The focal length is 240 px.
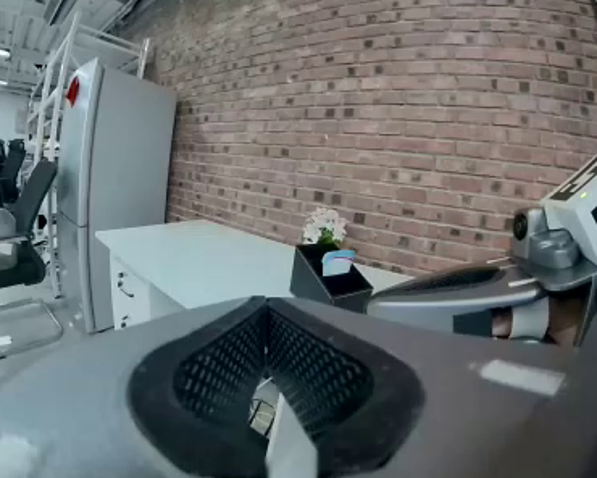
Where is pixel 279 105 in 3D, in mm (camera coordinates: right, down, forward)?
(-70, -587, 970)

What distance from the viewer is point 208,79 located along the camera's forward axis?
1.110 m

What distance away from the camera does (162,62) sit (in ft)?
4.125

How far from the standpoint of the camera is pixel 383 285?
79.5cm

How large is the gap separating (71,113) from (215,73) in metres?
0.836

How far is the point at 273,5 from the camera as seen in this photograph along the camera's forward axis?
33.97 inches

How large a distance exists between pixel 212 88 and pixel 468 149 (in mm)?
1249

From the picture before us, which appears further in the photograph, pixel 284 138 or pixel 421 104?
pixel 284 138

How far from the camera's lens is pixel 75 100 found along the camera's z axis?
0.789 metres

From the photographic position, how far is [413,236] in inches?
33.95

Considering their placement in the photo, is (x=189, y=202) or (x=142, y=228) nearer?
(x=142, y=228)

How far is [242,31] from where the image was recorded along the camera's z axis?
961 mm

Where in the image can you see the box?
(325, 285)

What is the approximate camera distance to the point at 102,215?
979mm

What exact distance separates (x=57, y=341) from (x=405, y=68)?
2086mm

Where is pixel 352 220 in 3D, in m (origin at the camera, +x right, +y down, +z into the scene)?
(0.209, -0.068, 0.945)

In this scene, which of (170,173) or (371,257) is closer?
(371,257)

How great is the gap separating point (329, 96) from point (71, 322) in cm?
188.2
